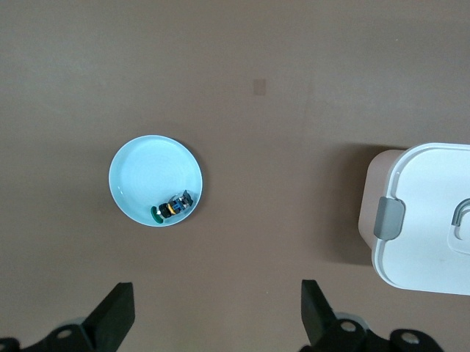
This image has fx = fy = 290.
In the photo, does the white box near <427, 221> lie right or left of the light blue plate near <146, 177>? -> right
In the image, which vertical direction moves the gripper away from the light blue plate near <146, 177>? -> down
